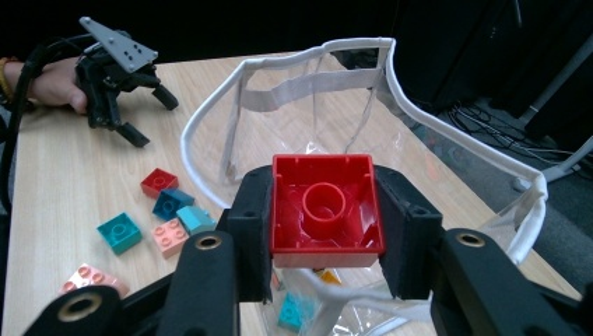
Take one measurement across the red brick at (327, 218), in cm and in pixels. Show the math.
Real size ≈ 3.5 cm
Opposite edges: (327, 154), (327, 266)
Size in pixels = 266 - 154 = 112 px
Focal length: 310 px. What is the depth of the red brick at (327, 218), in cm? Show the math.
Depth = focal length × real size / size in pixels = 310 × 3.5 / 112 = 9.7 cm
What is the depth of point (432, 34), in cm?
145.9
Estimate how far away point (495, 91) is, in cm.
195.5
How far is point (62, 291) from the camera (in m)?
0.278
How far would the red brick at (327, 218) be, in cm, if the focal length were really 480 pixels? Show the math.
Depth = focal length × real size / size in pixels = 480 × 3.5 / 112 = 15.0 cm
